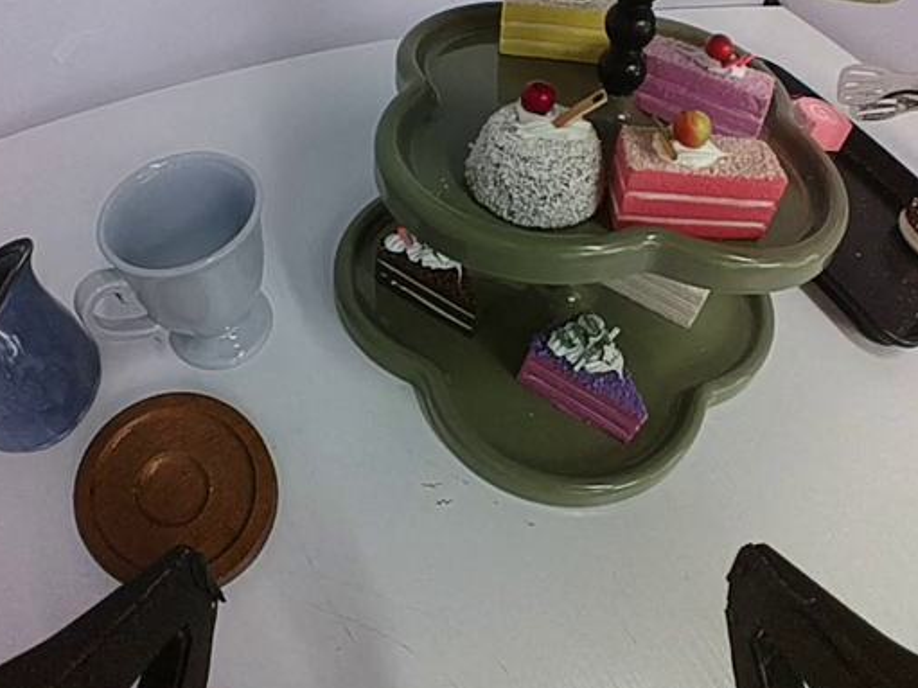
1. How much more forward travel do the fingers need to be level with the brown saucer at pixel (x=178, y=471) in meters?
0.143
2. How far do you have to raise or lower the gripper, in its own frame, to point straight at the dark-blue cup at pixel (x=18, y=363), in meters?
down by 0.060
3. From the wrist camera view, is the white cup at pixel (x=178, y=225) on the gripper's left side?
yes
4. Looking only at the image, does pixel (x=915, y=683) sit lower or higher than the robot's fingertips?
lower
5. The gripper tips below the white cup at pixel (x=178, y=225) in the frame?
yes
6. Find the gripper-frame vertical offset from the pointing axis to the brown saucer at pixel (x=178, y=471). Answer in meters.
down by 0.121
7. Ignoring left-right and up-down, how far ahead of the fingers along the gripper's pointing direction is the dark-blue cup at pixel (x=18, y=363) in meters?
0.143
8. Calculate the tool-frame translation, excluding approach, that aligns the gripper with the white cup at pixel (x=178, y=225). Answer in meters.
left by 0.165, down by 0.022
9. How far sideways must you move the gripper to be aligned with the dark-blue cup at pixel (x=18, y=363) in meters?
left by 0.233
